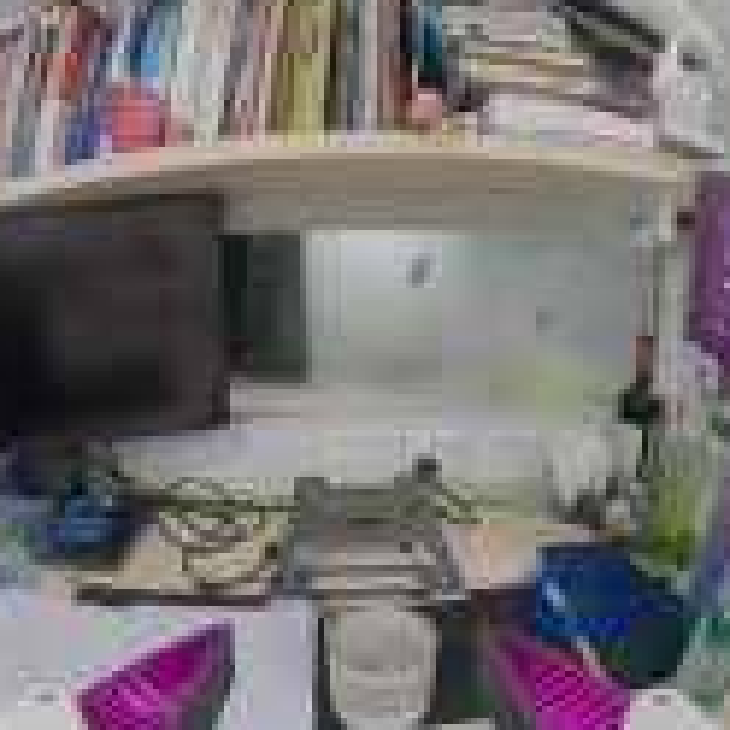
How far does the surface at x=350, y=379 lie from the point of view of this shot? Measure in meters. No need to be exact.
0.75 m
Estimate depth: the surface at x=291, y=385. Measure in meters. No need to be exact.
0.75 m
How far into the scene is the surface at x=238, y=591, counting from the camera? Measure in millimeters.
551 mm
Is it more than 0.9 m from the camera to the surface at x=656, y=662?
no
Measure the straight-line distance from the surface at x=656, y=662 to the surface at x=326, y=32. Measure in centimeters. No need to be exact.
74 cm
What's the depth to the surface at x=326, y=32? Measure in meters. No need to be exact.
0.47 m
